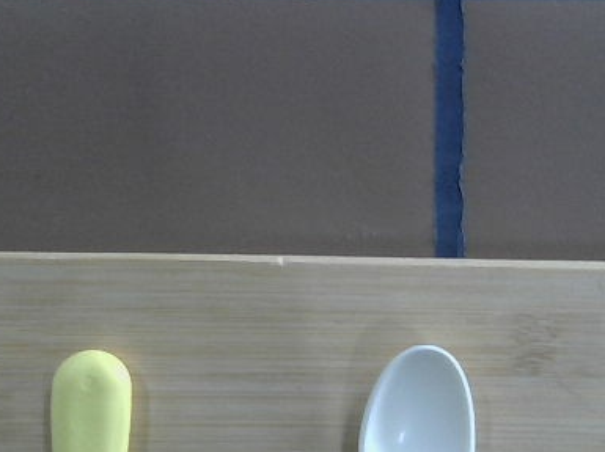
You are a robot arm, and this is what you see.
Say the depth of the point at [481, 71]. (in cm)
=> 23.7cm
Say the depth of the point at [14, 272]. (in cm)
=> 21.4cm
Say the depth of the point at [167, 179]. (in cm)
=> 23.3cm
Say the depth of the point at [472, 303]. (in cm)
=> 21.7cm
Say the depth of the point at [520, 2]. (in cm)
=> 23.9cm
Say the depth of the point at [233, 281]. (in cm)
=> 21.5cm
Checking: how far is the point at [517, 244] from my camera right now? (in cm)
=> 23.4cm
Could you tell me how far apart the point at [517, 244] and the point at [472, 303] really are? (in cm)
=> 3.1cm
